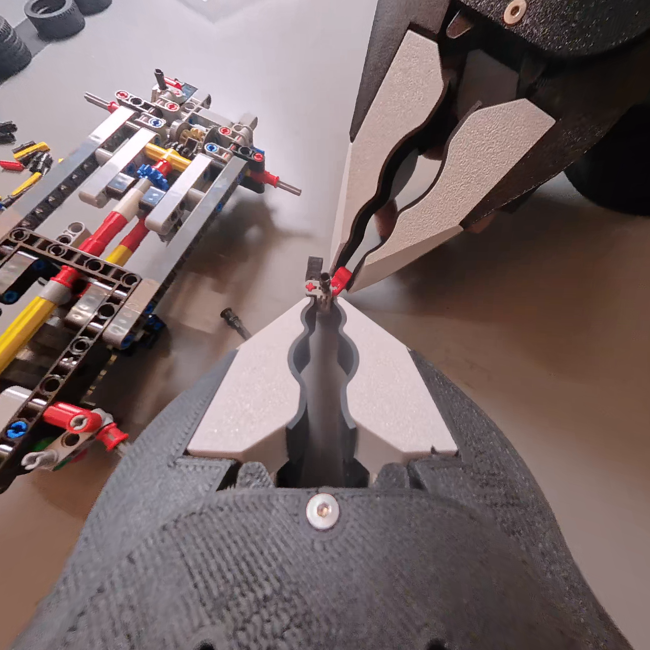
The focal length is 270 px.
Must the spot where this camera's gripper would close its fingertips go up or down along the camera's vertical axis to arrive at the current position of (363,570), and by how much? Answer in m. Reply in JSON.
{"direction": "down", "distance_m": 0.053}

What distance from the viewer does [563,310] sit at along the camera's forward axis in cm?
16.4

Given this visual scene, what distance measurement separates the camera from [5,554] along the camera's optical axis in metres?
0.123

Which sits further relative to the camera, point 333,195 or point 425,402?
point 333,195

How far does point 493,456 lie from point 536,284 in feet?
0.497

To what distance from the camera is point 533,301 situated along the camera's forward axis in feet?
0.545

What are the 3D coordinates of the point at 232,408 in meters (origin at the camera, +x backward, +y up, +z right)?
(-0.075, -0.023, -0.025)

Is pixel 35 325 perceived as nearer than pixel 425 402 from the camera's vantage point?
No

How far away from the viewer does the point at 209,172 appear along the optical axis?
152 mm

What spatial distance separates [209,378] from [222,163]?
12.7 cm

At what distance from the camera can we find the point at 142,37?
0.255 meters

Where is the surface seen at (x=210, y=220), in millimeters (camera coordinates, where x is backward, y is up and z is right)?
(-141, 54, -59)

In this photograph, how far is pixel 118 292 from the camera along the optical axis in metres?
0.117

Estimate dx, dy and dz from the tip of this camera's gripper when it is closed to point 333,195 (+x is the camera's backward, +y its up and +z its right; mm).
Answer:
(-41, 78, 6)

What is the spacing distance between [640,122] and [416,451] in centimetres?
27.8

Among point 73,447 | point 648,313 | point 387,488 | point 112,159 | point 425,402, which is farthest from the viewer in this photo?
point 648,313

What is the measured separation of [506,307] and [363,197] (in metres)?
0.111

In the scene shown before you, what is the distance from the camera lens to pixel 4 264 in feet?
0.362

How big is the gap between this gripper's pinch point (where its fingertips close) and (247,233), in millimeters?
76

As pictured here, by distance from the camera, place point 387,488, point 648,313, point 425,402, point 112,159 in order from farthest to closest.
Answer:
1. point 648,313
2. point 112,159
3. point 425,402
4. point 387,488

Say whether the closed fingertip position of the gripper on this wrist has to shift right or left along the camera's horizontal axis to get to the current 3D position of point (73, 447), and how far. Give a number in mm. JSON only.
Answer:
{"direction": "left", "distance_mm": 94}

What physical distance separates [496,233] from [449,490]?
0.597 feet

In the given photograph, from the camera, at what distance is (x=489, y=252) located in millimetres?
178

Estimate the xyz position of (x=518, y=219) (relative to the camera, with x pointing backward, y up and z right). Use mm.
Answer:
(-187, 72, 132)

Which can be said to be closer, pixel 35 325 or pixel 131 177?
pixel 35 325

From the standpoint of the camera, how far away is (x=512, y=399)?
0.482ft

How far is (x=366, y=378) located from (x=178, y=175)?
6.01 inches
